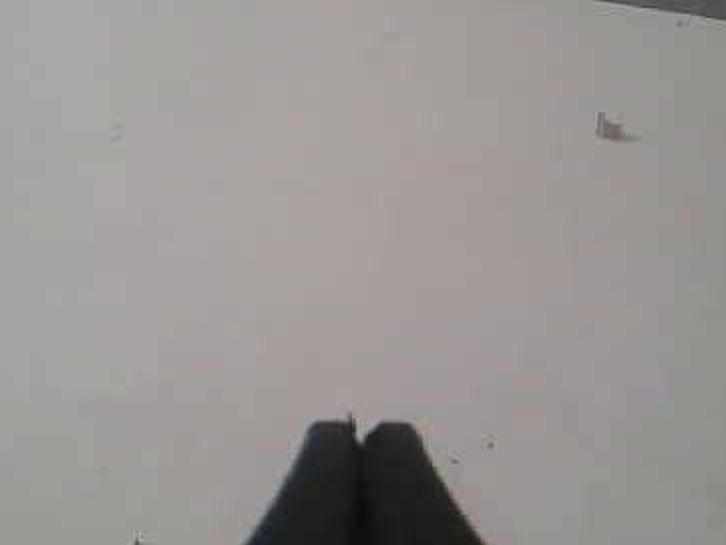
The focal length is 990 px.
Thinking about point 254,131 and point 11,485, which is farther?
point 254,131

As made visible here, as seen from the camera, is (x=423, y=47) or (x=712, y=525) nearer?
(x=712, y=525)

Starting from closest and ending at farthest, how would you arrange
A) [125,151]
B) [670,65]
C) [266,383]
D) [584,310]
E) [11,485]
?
[11,485]
[266,383]
[584,310]
[125,151]
[670,65]

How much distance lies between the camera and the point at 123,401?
0.329 metres

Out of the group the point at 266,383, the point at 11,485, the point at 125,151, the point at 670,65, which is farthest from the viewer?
the point at 670,65

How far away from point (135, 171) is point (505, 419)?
0.684 feet

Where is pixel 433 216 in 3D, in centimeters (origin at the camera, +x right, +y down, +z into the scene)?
(3.1, -2.5, 43.0)

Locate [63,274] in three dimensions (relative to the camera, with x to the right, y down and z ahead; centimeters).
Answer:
(-11.6, 0.1, 38.2)

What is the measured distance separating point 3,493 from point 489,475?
147mm

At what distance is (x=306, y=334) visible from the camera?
36.2 cm

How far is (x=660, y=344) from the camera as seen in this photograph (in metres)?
0.373

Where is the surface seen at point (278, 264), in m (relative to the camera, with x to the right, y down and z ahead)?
(-0.034, -0.003, 0.396)

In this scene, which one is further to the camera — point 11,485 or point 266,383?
point 266,383

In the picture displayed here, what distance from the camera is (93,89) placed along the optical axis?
50.7 centimetres

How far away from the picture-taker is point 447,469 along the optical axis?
0.316 m

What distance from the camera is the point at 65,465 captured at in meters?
0.305

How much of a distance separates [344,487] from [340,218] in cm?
32.9

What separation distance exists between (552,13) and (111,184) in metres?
0.322

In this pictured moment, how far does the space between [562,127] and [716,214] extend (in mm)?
92

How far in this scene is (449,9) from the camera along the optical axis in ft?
2.033

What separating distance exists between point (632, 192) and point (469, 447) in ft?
0.609

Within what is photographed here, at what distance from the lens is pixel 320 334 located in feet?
1.190

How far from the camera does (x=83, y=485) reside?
0.300 metres
